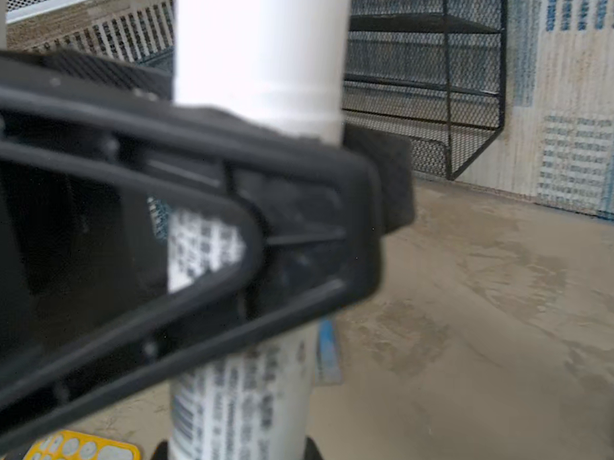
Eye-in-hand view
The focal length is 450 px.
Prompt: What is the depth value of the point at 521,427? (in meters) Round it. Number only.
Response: 0.38

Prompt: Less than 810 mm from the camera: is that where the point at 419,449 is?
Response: yes

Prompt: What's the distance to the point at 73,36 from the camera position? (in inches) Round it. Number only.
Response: 22

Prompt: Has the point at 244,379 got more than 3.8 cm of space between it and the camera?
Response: yes

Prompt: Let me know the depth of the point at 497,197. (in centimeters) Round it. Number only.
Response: 65

